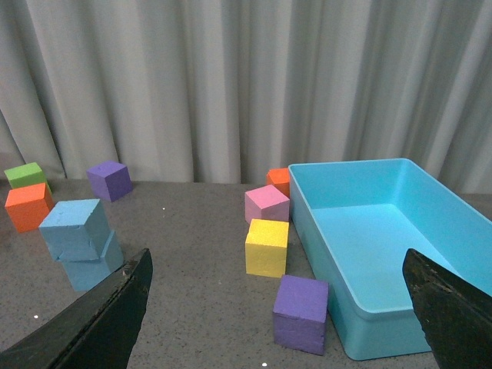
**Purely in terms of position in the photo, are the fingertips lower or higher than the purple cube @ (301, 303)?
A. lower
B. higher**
B.

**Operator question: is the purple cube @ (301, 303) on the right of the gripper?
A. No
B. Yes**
B.

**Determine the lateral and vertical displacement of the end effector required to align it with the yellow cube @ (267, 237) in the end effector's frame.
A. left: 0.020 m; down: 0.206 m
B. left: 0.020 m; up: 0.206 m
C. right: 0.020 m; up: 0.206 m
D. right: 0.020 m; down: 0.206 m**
D.

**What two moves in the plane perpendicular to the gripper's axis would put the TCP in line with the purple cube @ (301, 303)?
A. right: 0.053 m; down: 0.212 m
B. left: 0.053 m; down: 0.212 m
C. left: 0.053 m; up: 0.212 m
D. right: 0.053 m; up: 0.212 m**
A.

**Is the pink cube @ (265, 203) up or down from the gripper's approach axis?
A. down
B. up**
A.

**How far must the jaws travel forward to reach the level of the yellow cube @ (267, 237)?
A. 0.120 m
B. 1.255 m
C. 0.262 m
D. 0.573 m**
C.

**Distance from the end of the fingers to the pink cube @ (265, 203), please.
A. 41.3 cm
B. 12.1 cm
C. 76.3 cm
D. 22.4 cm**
A.

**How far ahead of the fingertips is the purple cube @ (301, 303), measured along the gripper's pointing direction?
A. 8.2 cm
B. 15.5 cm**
B.

